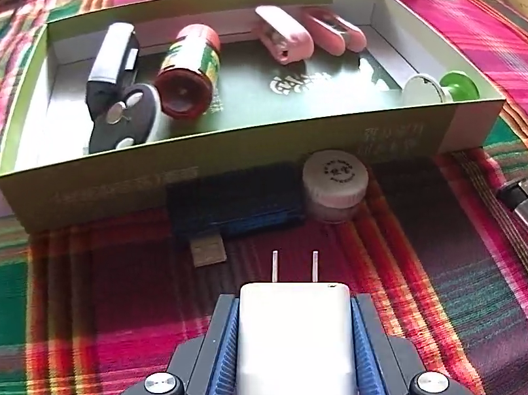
> A laser rangefinder at the camera fires one pulse that strikes both the small white jar at pixel <335, 183> and the white plug at pixel <296, 353>. Does the reflection off the small white jar at pixel <335, 183> come back earlier?
No
> If you ran a tape measure from the lens to each object, which of the small white jar at pixel <335, 183> or the white plug at pixel <296, 353> would give the larger reading?
The small white jar
> Looking from the bottom of the picture upward, is the white plug at pixel <296, 353> seen earlier than the small white jar at pixel <335, 183>?
Yes
